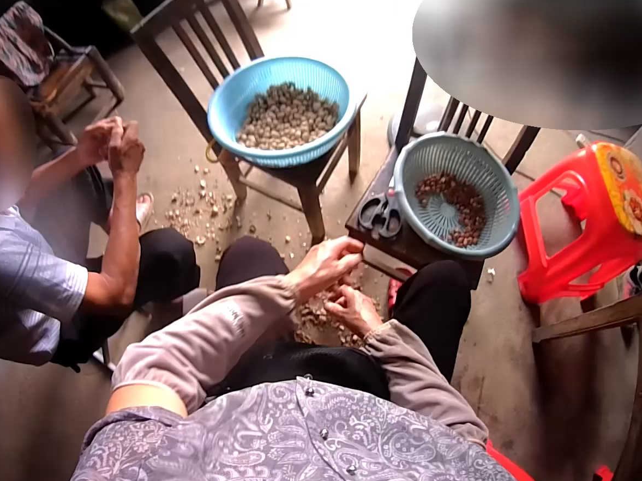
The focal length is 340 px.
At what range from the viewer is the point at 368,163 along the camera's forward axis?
115.3 centimetres

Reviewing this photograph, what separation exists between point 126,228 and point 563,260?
3.800 feet

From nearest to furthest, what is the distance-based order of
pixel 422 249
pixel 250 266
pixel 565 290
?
pixel 250 266
pixel 422 249
pixel 565 290

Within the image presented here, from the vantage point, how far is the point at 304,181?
80.2 centimetres

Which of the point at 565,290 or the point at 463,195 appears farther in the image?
the point at 565,290

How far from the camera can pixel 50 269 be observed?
409 millimetres

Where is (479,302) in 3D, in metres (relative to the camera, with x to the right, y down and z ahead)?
(0.519, 0.188, 0.988)

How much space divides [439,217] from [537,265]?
1.601ft

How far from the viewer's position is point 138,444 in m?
0.194

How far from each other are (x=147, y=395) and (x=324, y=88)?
77.3 centimetres

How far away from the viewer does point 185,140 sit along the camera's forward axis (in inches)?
48.25

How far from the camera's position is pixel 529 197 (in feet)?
3.110

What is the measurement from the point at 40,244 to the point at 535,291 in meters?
1.374

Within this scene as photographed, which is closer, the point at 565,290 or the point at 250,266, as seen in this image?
the point at 250,266

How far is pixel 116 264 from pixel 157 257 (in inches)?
3.37

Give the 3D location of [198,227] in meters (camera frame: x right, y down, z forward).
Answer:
(-0.413, -0.045, 1.087)

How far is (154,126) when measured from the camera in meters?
1.226

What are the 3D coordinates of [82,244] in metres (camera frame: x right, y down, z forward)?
(-0.659, 0.003, 0.767)

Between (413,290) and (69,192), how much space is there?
869 mm

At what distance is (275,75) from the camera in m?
0.820

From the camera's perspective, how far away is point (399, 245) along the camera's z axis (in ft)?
2.299

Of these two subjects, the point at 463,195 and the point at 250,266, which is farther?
the point at 463,195

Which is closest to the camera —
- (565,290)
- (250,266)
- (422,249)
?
(250,266)
